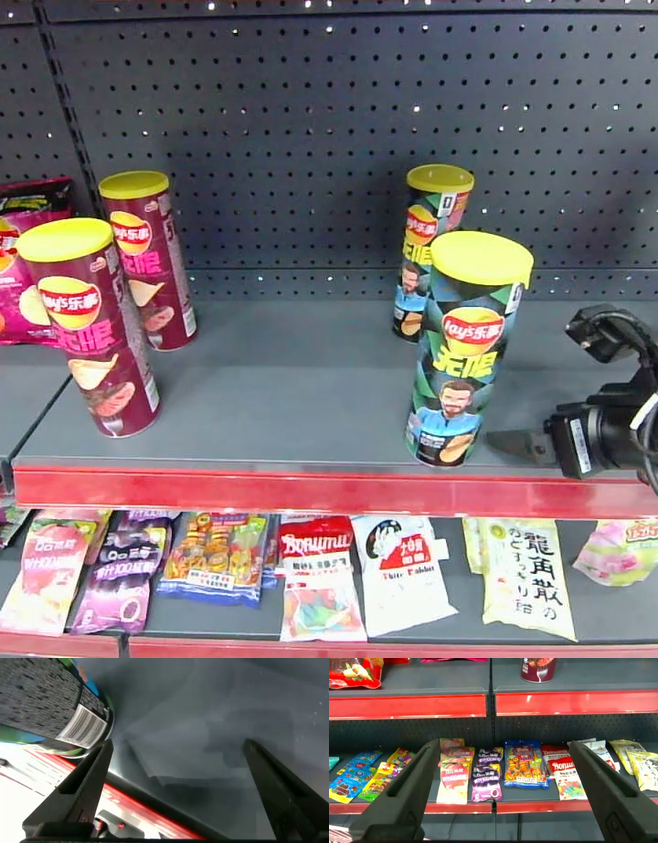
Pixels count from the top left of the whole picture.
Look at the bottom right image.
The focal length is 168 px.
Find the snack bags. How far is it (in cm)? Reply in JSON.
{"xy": [522, 762], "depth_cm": 67.0}
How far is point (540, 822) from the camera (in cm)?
95.0
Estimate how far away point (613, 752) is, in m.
0.76
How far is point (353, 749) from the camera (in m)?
0.79
